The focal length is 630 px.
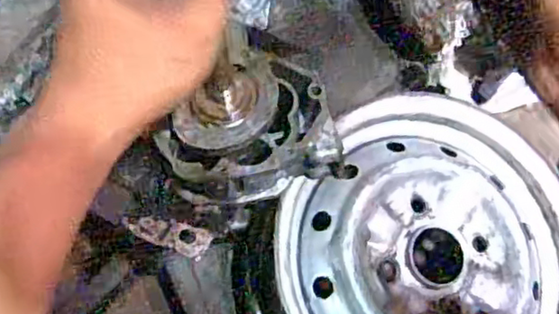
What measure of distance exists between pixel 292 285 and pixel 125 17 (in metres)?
0.393

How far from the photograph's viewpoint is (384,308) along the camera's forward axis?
2.049 feet

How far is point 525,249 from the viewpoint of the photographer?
67.7 centimetres

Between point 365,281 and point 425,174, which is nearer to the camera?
point 365,281

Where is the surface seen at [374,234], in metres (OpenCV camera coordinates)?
(0.100, 0.081, 0.647)

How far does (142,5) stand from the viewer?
0.270 meters

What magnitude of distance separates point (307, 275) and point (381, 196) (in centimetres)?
11.4

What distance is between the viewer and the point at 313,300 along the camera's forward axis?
62.6 cm

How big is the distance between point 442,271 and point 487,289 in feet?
0.439

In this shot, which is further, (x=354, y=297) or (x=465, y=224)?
(x=465, y=224)

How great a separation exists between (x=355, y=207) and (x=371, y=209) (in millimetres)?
21

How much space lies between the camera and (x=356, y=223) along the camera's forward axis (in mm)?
631

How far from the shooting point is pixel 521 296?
65.1cm

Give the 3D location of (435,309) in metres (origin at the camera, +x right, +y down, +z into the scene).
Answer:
(0.161, 0.157, 0.639)

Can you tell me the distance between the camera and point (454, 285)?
655 millimetres

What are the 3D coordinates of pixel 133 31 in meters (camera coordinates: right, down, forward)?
(-0.062, -0.054, 0.272)

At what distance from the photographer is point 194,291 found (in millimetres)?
732

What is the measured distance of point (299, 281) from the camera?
63.1cm

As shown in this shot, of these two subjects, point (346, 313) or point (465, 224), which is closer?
point (346, 313)

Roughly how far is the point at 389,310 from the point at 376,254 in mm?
58

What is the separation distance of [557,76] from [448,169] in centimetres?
41.2
